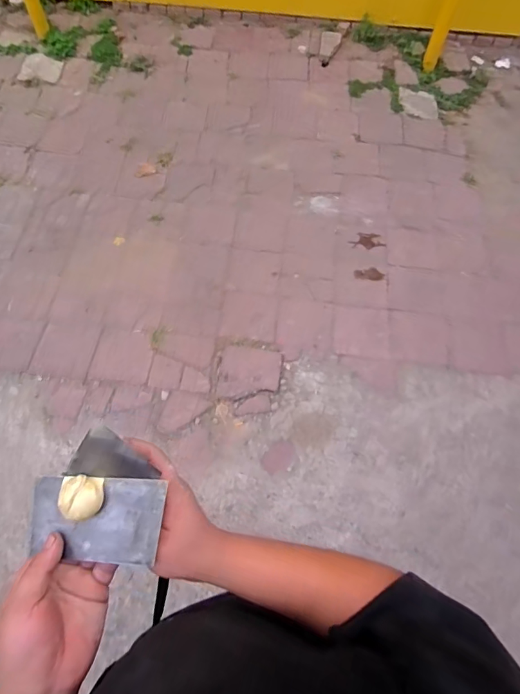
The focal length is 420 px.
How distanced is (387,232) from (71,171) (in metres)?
1.655

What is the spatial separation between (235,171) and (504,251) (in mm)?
1392

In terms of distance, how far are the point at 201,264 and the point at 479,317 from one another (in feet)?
4.106

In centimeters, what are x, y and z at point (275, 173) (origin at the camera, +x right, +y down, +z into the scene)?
(8.1, -89.0, 217.5)

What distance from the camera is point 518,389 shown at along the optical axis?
170.0cm

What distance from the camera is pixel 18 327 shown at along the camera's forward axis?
5.889 feet

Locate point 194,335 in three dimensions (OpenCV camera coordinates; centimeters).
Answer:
(-27.8, -5.1, 180.5)

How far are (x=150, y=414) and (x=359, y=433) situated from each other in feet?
2.651

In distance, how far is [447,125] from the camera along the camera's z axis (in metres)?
2.378

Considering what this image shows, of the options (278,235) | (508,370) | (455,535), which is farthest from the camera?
(278,235)

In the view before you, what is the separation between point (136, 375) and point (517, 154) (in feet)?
7.601

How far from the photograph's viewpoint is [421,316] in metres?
1.850

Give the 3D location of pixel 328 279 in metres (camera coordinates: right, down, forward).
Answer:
(0.319, -0.316, 1.972)

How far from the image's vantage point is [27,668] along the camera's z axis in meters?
0.350

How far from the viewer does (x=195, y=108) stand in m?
2.378

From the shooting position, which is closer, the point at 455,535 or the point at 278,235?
the point at 455,535

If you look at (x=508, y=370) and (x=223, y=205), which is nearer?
(x=508, y=370)

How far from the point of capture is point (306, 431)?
1.636 meters

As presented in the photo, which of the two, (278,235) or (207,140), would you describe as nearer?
(278,235)

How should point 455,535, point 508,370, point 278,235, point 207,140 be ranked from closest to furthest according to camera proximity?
point 455,535 → point 508,370 → point 278,235 → point 207,140

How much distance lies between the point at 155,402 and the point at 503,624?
1.410 m

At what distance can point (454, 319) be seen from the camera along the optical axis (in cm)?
181.7

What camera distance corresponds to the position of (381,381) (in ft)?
5.662
